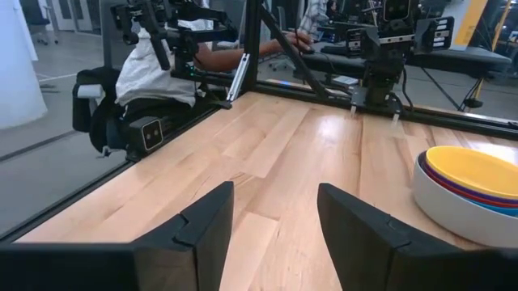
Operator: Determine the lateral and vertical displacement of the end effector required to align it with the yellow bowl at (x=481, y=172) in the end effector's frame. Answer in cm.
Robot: right: 30.0 cm and down: 10.5 cm
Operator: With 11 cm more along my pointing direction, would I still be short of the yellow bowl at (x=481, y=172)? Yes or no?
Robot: yes
